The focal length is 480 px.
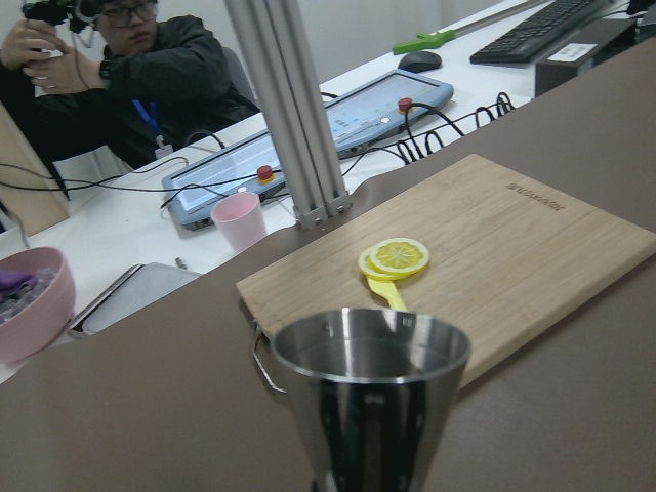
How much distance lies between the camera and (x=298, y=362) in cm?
20.0

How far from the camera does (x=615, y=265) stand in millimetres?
401

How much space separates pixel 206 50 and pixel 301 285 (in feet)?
2.974

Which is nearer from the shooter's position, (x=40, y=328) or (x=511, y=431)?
(x=511, y=431)

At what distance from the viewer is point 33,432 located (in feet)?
1.470

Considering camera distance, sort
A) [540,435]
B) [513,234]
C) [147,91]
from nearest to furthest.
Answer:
1. [540,435]
2. [513,234]
3. [147,91]

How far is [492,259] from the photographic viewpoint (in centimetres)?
44.2

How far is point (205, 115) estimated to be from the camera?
1.241 meters

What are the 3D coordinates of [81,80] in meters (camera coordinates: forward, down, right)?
(0.986, -0.349, -0.513)

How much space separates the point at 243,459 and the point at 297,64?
1.205 ft

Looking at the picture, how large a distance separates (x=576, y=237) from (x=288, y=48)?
0.326 meters

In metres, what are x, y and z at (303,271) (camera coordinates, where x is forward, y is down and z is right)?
(0.499, 0.024, -0.026)

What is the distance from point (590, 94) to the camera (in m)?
0.663

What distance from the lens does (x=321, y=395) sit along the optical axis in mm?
150

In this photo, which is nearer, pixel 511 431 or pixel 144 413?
pixel 511 431

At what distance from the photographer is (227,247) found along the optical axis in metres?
0.789

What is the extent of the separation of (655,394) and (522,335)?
9.3 centimetres

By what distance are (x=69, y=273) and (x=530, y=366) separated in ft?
2.111

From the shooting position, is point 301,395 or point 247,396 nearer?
point 301,395

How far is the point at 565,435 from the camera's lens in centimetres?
32.2

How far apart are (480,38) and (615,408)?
1134 millimetres

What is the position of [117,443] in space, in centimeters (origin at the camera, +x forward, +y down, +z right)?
(41.3, 16.9, -18.3)

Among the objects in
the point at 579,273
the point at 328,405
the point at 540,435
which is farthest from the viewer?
the point at 579,273
